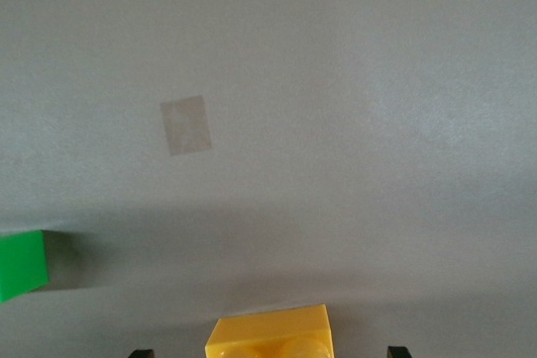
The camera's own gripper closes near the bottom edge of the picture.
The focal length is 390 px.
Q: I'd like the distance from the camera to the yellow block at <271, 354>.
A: 7.5 in
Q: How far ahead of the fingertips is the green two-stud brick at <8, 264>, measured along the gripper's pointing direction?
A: 1.2 in
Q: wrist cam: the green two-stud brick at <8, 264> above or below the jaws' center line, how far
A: up 1.3 in
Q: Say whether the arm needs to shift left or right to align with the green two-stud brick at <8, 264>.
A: left
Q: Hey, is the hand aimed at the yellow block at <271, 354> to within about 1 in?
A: yes
